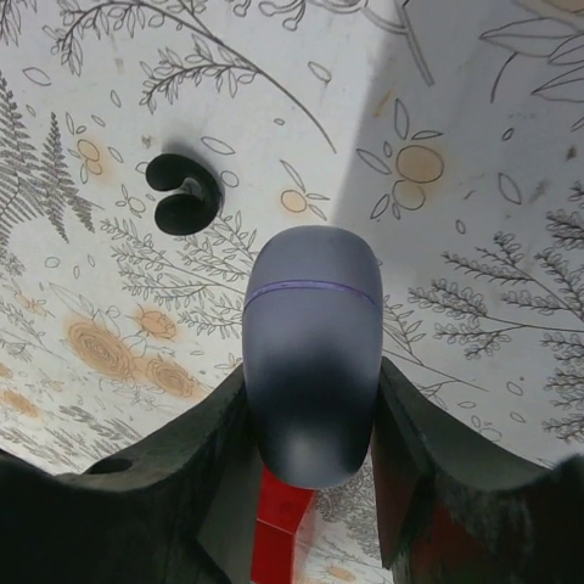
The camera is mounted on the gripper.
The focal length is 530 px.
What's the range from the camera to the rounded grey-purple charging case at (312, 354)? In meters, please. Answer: Looks like 0.104m.
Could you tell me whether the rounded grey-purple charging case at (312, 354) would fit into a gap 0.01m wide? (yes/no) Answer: No
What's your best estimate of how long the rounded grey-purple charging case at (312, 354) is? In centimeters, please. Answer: I'd guess 5.9cm.
